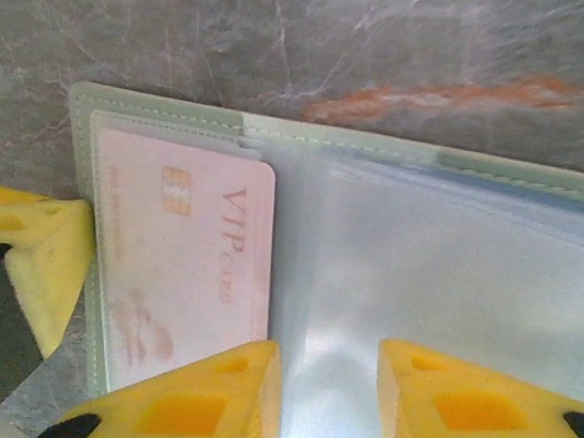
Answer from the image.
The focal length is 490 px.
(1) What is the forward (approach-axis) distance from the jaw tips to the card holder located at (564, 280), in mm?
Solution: 6 mm.
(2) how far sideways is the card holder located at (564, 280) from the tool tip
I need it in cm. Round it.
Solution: 5 cm to the right.
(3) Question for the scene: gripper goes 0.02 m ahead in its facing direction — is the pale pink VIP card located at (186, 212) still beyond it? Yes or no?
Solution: Yes.
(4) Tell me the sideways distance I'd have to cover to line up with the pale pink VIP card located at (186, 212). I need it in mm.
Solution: 36 mm to the left.
